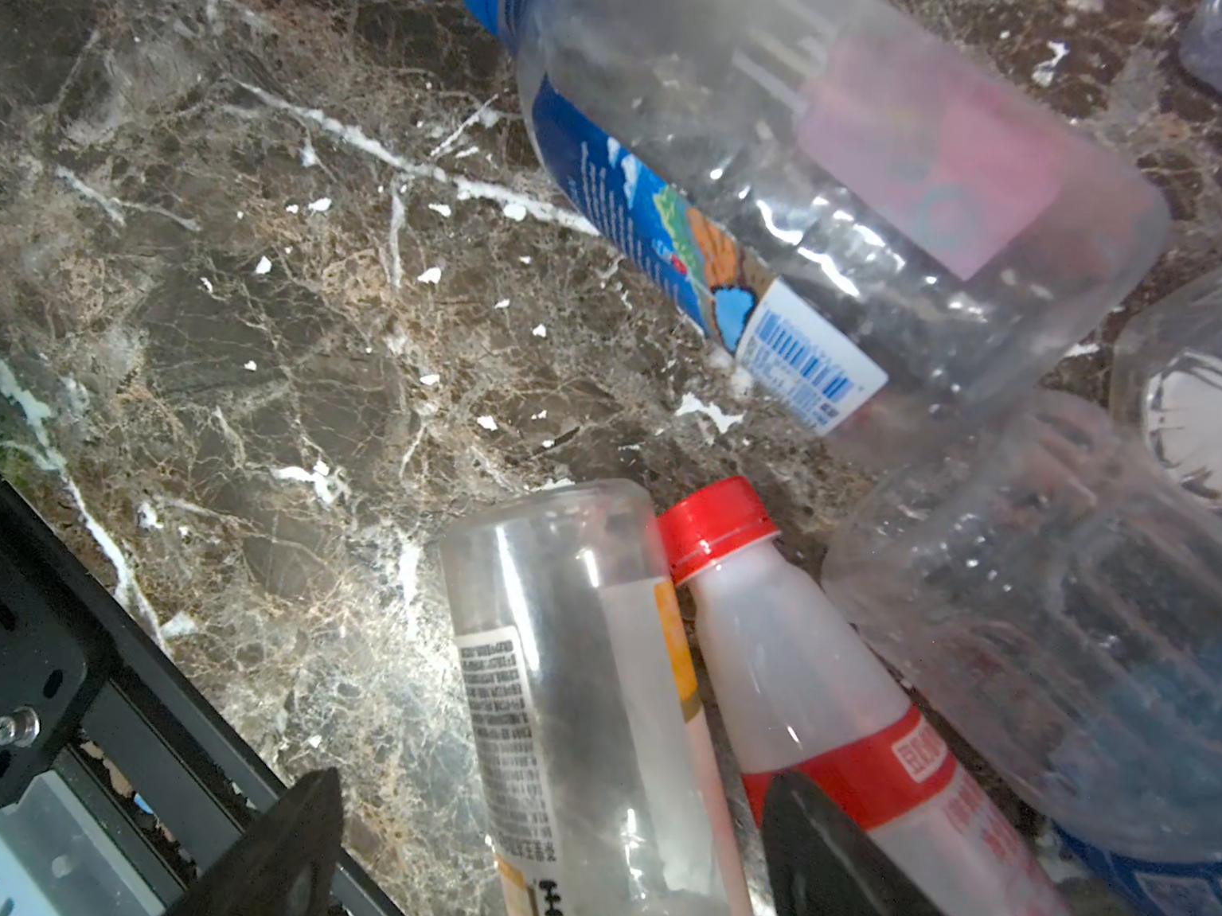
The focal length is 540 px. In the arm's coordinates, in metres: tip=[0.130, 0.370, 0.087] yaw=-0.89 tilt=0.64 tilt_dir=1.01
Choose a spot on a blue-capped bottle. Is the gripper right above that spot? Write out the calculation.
Blue-capped bottle: pixel (881, 224)
Going straight down, the gripper lands at: (562, 766)
Offset right in the image: about 0.064 m
Offset up in the image: about 0.098 m
Image right, in the arm's axes = (cos(yaw), sin(yaw)) = (cos(-0.89), sin(-0.89)) = (0.629, -0.777)
Image up, in the arm's axes = (-sin(yaw), cos(yaw)) = (0.777, 0.629)
Move = offset right * image right + offset up * image up = 0.064 * (0.629, -0.777) + 0.098 * (0.777, 0.629) = (0.116, 0.012) m
New position = tip + move = (0.130, 0.370) + (0.116, 0.012) = (0.246, 0.382) m
Distance to move = sqrt(0.116^2 + 0.012^2) = 0.117 m
Lined up (within 0.02 m)? 0.117 >= 0.02, so no
